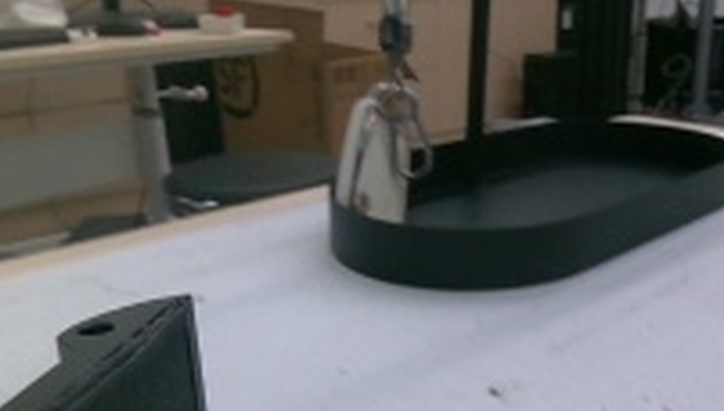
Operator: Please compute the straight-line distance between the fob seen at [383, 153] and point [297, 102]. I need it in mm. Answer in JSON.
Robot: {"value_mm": 2011}
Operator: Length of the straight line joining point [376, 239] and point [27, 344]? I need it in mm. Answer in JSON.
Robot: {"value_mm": 146}
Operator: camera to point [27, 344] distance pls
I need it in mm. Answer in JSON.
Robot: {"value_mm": 327}
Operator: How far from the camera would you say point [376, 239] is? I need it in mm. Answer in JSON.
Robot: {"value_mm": 364}
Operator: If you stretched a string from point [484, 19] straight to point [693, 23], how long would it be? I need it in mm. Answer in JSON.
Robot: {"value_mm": 3532}
